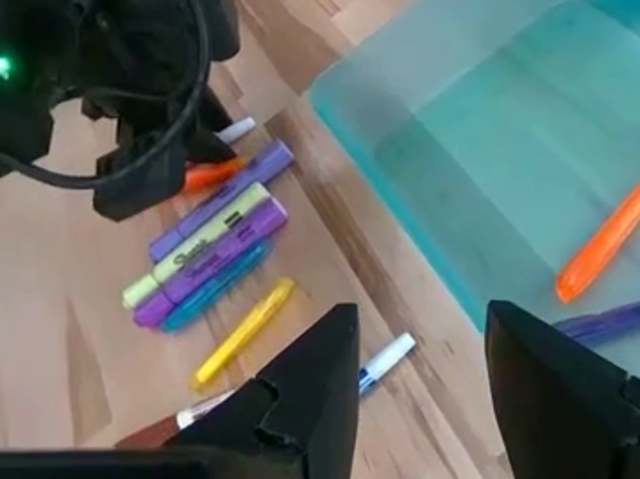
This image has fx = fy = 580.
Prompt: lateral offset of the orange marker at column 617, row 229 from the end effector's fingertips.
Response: right by 10.9 cm

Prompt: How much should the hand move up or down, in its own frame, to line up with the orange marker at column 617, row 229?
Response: down by 4.6 cm

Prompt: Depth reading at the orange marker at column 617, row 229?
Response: approx. 28.5 cm

